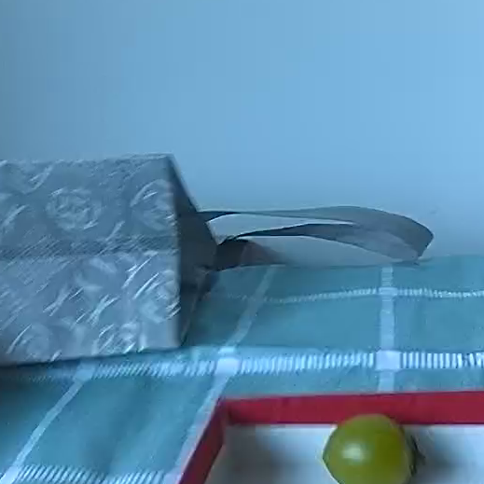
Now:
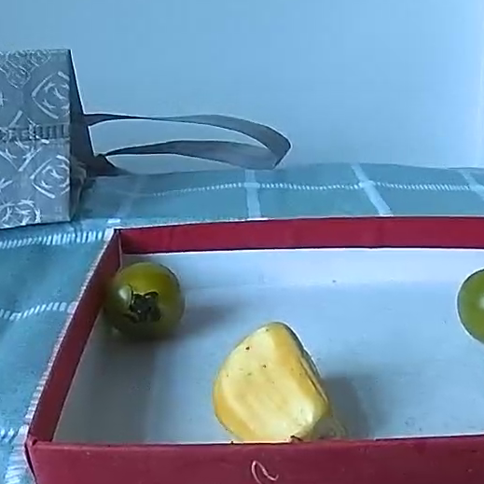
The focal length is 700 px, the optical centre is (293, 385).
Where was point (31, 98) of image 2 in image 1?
[130, 207]
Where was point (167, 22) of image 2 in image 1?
[297, 85]
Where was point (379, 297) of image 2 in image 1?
out of view
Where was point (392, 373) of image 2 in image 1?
out of view
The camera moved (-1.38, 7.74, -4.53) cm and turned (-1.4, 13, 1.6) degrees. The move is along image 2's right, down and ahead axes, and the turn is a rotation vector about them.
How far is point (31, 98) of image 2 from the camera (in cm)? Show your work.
Match in image 1: (130, 207)
Lens distortion: too large to triangulate
Estimated depth: about 40.5 cm
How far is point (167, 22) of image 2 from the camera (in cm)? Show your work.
Match in image 1: (297, 85)
Lens distortion: too large to triangulate
Estimated depth: about 65.1 cm
